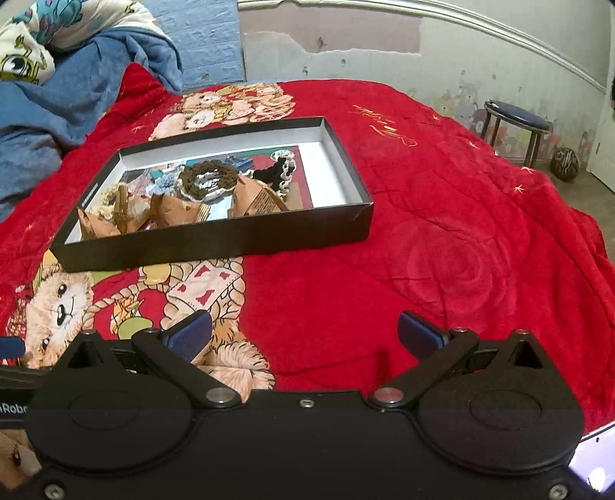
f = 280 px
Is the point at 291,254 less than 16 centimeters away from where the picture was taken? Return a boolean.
false

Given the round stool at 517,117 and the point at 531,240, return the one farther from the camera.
the round stool at 517,117

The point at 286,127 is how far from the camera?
approximately 38 centimeters

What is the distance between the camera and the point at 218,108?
approximately 56 centimeters

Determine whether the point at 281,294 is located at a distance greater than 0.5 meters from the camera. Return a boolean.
false

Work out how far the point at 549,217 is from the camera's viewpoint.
approximately 23 centimeters

